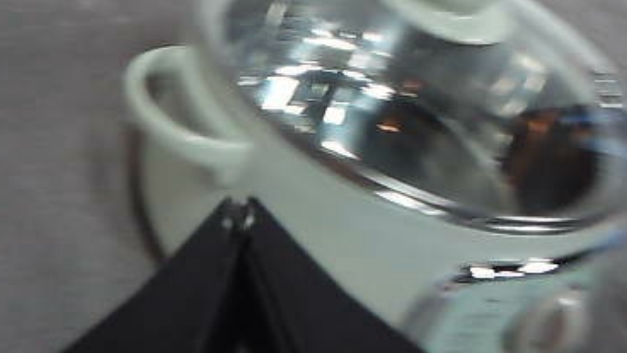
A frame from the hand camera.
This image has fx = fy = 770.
Shift the hand to face the round knob at (554, 326): how much over and up or down? A rough figure will do.
13 cm right, then 14 cm down

How long is a straight line from the fingertips to the pot handle at (220, 156)? A rough figure will do.
about 19 cm

how much further does the gripper need to advance to be level with the round knob at (554, 326)
A rough figure will do.
about 15 cm

